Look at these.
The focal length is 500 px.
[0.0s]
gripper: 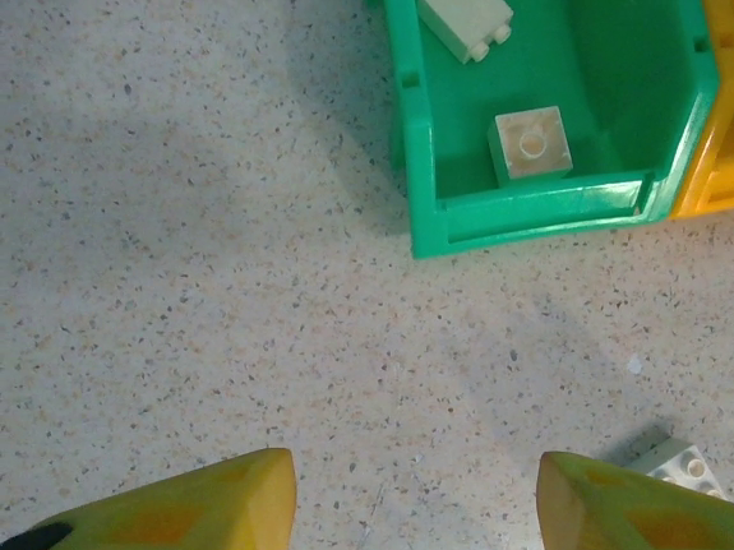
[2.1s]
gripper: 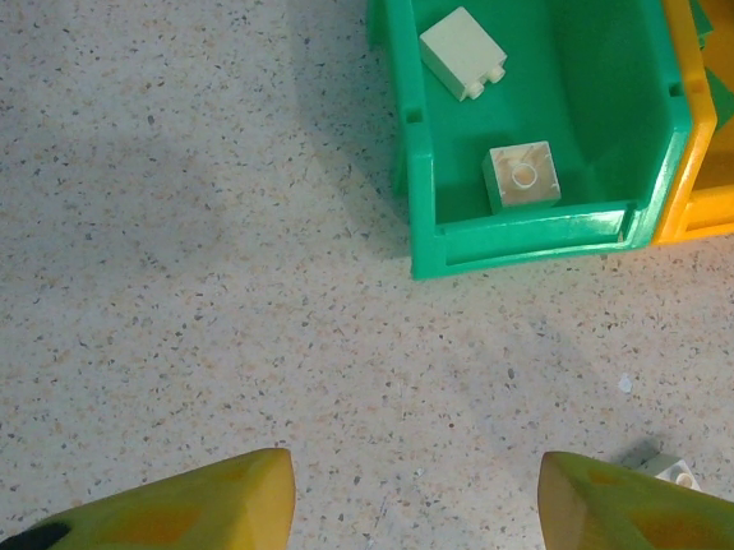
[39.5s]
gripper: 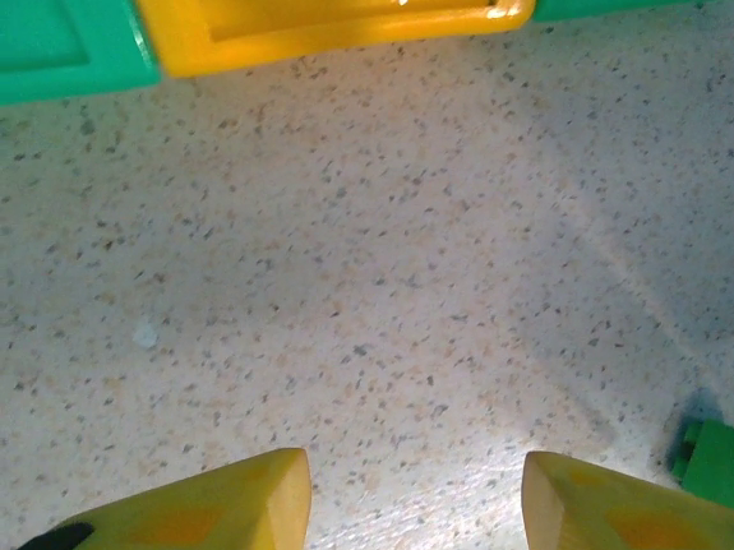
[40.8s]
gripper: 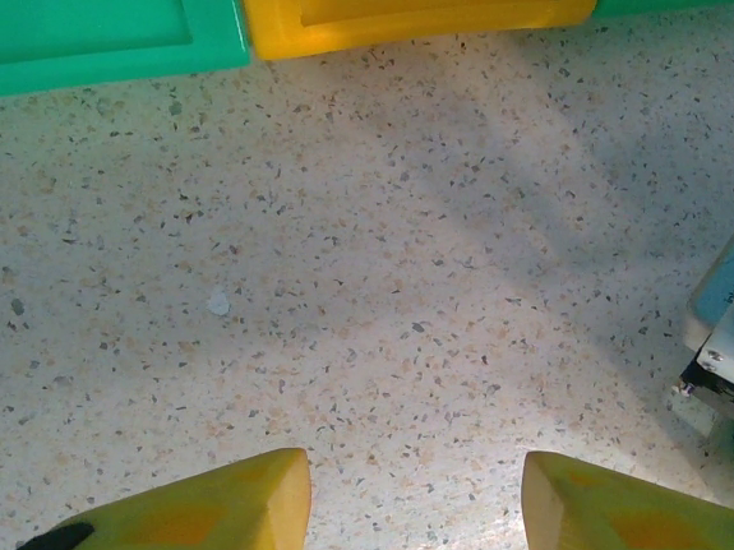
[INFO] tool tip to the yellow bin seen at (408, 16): 0.142 metres.
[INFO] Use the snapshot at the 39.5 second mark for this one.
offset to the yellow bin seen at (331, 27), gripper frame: Left 0.027 metres, up 0.077 metres and forward 0.102 metres.
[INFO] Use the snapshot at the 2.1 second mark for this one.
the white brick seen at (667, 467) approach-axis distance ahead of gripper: 0.113 metres.
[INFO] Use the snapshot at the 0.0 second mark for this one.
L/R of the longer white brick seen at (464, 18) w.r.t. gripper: Right.
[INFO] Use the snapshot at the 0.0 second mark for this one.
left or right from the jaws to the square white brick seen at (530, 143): Right.
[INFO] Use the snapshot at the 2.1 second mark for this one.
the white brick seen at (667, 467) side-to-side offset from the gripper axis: Right 0.125 metres.
